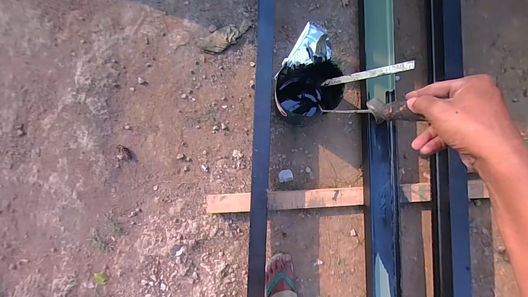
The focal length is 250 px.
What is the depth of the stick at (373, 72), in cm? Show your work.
Edge pixels: (321, 85), (415, 64)
Actual size ~ 25.5 cm
Apparent size = sqrt((415 - 321)**2 + (85 - 64)**2) = 96 px
Depth = focal length * actual size / apparent size = 250 * 25.5 / 96 = 66.4 cm
